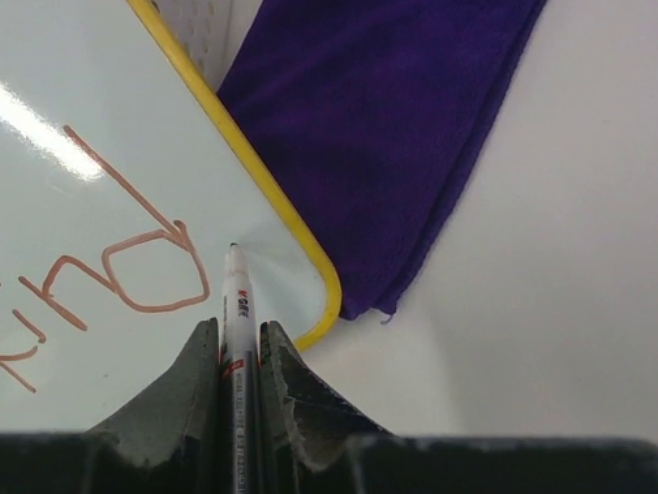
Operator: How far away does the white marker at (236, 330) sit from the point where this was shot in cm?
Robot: 13.5 centimeters from the camera.
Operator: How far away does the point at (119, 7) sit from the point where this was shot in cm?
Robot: 17.1 centimeters from the camera.
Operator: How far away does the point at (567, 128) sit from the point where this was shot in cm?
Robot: 24.1 centimeters from the camera.
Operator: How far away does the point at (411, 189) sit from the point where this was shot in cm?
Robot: 24.9 centimeters from the camera.
